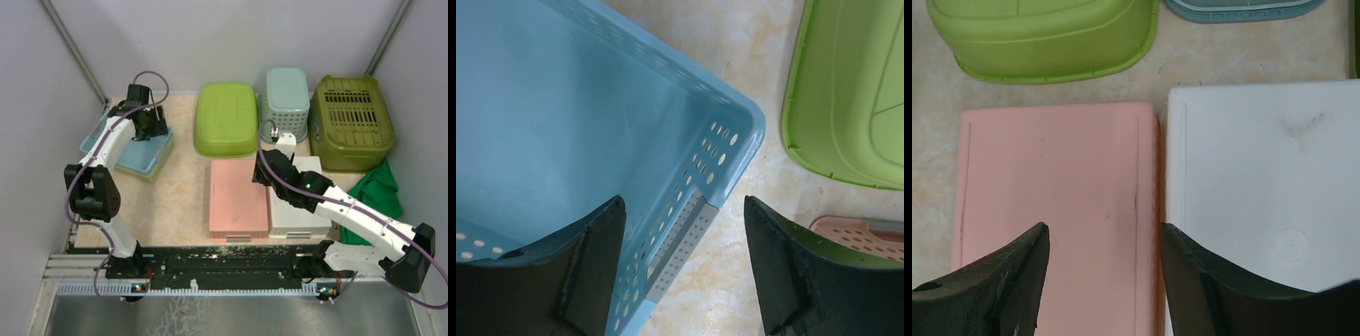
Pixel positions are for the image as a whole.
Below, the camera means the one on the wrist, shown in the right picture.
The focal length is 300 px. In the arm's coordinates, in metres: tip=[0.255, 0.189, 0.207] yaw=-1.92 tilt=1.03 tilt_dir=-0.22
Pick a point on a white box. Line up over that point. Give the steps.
White box: at (1252, 169)
Spot straight below the gripper: (1133, 230)
Gap right in the image ≈ 0.097 m
Gap up in the image ≈ 0.049 m
Image right, in the arm's axes = (cos(yaw), sin(yaw)) = (cos(-1.92), sin(-1.92)) = (-0.342, -0.940)
Image up, in the arm's axes = (-sin(yaw), cos(yaw)) = (0.940, -0.342)
Move = gap right · image right + gap up · image up = 0.097 · (-0.342, -0.940) + 0.049 · (0.940, -0.342) = (0.013, -0.108) m
Goal = tip + move = (0.255, 0.189) + (0.013, -0.108) = (0.268, 0.081) m
Length of the move = √(0.013² + (-0.108)²) = 0.109 m
Lined up already (within 0.02 m)? 0.109 ≥ 0.02, so no
